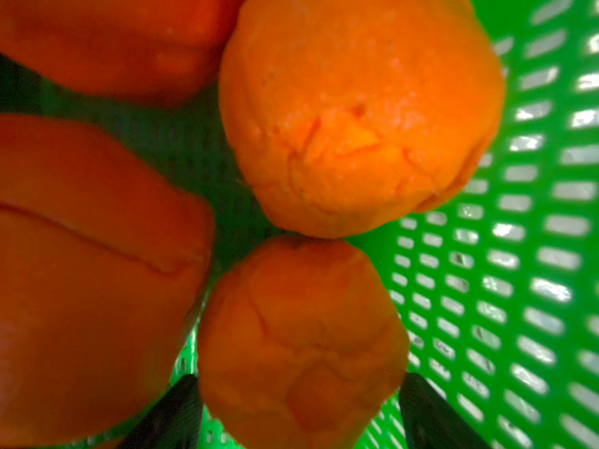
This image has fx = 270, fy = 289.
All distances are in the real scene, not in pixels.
- Please determine how far apart the spot at <63, 136> and the spot at <598, 145> are. Tell me briefly.
- 12.8 cm
- What's the distance between the spot at <444, 153> and the spot at <598, 74>? Tell me briefly.
- 4.1 cm
- Work out how far the spot at <84, 285> is from the camera's viewpoint. Tell me briefly.
- I'd estimate 6.1 cm.
- Which of the spot at <491, 337> and the spot at <63, 136> is at the front, depth-wise? Tell me briefly.
- The spot at <63, 136> is closer to the camera.
- What depth does the camera see the spot at <51, 53> at? Tell me briefly.
- The spot at <51, 53> sits about 6.6 cm away.
- depth from camera for the spot at <444, 153>
Tell me briefly.
- About 6.0 cm from the camera.
- How much distance separates the camera from the spot at <598, 145>? Tell me briefly.
- It's roughly 6.3 cm from the lens.
